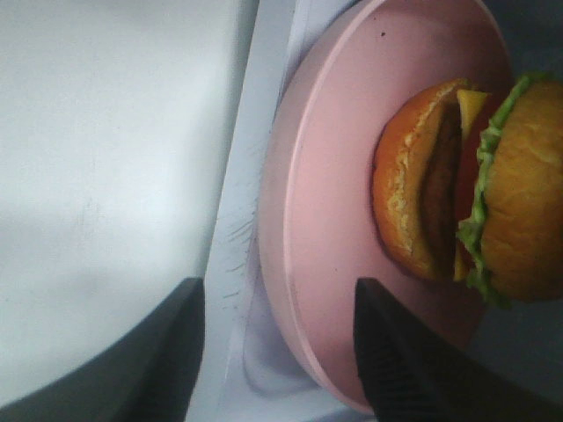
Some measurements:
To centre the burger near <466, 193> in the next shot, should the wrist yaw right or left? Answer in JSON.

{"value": "right"}

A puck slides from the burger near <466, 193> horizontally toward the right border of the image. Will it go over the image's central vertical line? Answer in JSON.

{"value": "no"}

